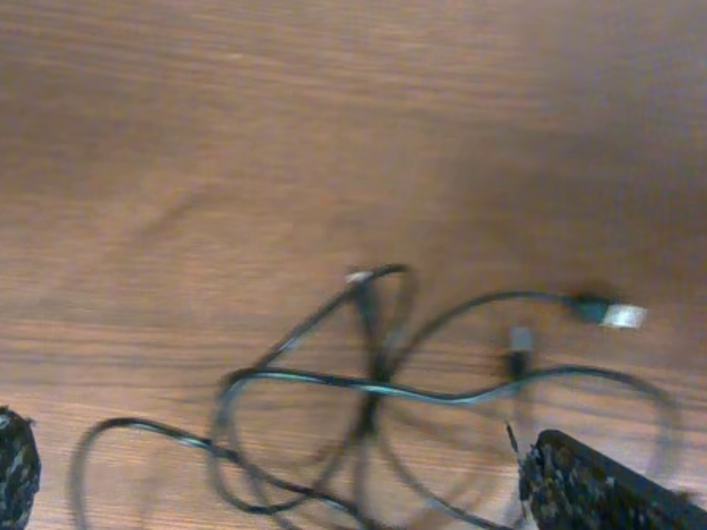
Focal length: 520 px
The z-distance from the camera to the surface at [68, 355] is 0.24 m.
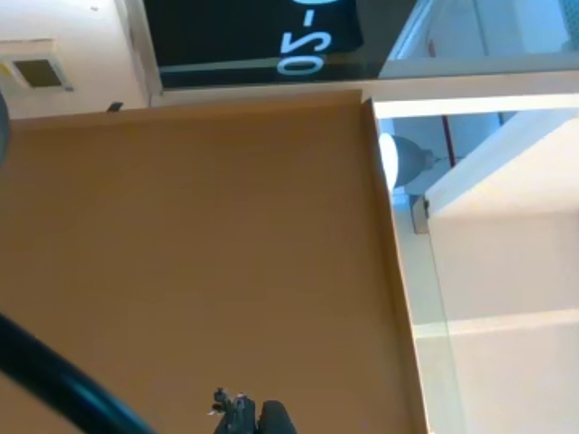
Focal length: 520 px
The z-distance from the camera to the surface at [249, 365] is 0.88 m.
